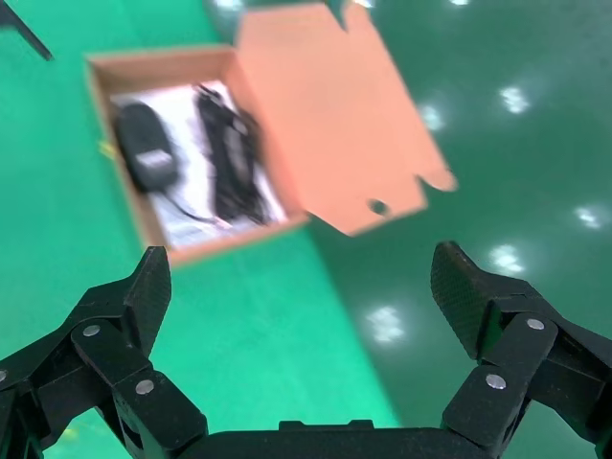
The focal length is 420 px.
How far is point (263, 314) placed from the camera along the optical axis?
47.0 cm

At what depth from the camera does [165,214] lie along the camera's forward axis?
1.491 feet

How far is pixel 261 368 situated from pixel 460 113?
1.714 ft

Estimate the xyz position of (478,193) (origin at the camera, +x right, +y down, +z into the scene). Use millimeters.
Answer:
(262, -55, 660)

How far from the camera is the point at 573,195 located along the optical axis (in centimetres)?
71.7

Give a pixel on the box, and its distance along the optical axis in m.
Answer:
(191, 251), 0.414 m

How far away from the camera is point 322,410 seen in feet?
1.516

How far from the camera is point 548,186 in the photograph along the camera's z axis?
0.705m

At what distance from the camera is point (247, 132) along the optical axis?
0.518m

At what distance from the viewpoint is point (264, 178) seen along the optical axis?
51.8 cm

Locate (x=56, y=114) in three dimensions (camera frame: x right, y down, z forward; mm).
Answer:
(-275, -127, 441)

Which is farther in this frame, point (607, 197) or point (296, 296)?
point (607, 197)

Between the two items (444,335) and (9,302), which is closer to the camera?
(9,302)

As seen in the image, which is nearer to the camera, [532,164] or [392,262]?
[392,262]

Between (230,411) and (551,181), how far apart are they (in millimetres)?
617

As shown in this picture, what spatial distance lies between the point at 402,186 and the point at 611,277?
40.0cm

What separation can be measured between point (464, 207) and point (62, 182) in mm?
537

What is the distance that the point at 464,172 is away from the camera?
67.0 centimetres
